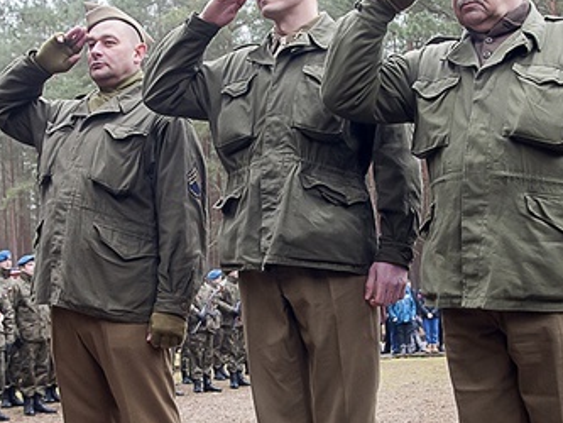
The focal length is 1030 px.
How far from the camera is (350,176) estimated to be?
3225 mm

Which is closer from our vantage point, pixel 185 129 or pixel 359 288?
pixel 359 288

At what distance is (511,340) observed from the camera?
108 inches

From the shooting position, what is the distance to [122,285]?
3.53m

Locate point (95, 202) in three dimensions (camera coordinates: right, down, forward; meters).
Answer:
(-0.65, -0.03, 3.60)

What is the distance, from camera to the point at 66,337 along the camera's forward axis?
3.65 m

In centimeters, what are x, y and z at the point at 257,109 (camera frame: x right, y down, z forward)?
(-8, -32, 330)

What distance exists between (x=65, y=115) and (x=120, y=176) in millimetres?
473

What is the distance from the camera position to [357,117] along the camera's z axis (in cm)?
305

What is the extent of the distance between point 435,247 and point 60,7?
102ft

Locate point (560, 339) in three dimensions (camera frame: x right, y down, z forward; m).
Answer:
(0.71, 0.33, 2.66)

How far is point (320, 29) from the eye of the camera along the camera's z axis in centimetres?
334

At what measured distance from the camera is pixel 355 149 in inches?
128

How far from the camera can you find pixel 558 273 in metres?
2.65

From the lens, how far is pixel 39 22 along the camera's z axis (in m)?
24.9

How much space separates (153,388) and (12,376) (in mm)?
10932

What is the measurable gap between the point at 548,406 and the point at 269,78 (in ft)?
4.39

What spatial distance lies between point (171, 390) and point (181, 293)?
1.17 feet

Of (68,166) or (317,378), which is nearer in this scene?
(317,378)

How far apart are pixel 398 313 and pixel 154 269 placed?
18.8 m
